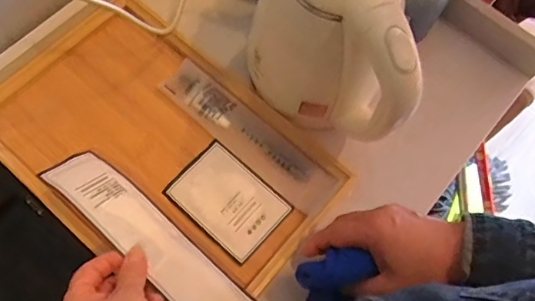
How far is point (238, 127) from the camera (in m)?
0.499
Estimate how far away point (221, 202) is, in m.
0.482
